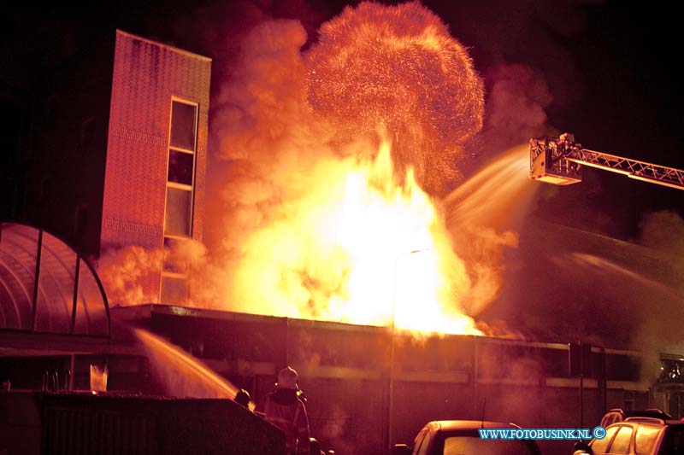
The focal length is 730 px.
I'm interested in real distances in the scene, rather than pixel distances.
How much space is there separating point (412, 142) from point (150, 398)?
25.6 metres

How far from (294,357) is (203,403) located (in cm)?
1817

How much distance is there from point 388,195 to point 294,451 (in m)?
26.1

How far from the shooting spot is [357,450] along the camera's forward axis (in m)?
26.9

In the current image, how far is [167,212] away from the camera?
104 feet

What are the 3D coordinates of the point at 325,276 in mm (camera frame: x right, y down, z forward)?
(-796, 2327, 34969)

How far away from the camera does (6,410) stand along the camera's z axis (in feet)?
29.7

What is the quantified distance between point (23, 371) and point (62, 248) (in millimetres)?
5728

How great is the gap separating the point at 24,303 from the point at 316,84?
48.9ft

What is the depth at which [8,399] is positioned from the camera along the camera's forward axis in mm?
9008

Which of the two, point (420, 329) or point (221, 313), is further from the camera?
point (420, 329)

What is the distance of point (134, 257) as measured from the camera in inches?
1165

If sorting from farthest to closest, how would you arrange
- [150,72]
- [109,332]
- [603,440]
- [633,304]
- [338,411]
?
[633,304], [150,72], [338,411], [109,332], [603,440]

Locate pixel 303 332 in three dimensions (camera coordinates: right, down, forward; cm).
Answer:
(-142, 384, 2677)

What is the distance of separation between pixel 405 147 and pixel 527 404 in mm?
12944

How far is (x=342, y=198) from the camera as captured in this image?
34.8 metres

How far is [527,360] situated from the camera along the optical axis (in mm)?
34125

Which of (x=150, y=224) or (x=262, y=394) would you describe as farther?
(x=150, y=224)

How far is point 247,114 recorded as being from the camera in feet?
113

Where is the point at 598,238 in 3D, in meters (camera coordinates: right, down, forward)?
(19.57, 0.85, 55.78)

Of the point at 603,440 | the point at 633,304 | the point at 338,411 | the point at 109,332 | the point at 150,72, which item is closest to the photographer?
the point at 603,440

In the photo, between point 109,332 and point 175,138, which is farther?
point 175,138

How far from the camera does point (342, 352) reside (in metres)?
27.8
